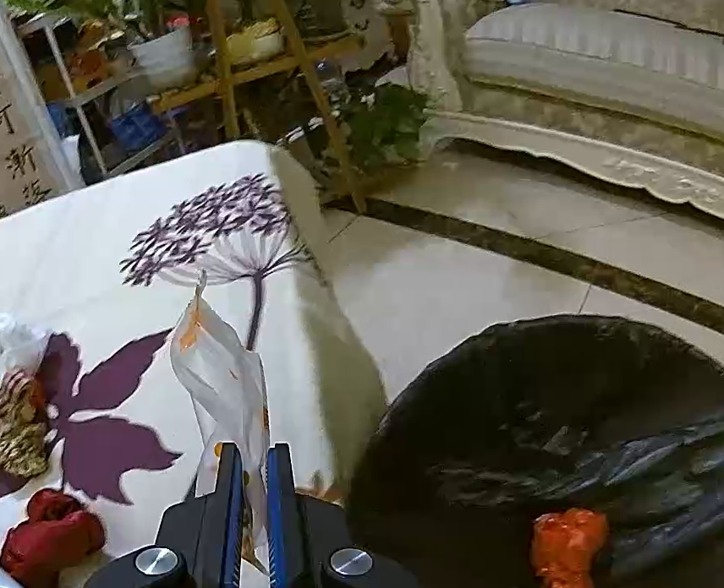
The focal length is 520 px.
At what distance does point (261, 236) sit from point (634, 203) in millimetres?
1402

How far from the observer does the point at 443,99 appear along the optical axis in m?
1.503

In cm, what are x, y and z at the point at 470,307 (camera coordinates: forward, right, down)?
(115.1, 24.4, 2.8)

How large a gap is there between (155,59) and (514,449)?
1.123m

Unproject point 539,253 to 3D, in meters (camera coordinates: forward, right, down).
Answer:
(1.265, 0.450, -0.104)

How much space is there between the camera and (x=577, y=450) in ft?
1.139

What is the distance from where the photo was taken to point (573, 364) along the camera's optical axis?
34.0 cm

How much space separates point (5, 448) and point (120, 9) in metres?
1.217

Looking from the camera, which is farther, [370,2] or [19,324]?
[370,2]

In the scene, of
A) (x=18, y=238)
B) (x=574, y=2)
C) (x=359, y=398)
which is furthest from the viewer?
(x=574, y=2)

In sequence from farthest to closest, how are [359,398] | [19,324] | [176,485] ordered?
[359,398] → [19,324] → [176,485]

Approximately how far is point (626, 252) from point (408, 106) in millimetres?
703

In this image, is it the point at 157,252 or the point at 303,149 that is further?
the point at 303,149

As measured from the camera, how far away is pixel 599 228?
1.310 meters

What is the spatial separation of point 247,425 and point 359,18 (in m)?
2.480

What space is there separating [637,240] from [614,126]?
306 millimetres

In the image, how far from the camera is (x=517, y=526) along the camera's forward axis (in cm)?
29.4

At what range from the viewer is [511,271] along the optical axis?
122.6 centimetres

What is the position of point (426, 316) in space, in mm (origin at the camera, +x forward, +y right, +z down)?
(1143, 143, 47)

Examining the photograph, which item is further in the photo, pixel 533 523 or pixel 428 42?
pixel 428 42

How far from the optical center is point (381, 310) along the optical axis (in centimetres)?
117.4

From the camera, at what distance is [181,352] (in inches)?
5.29

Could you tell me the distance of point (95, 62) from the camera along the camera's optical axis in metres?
1.203
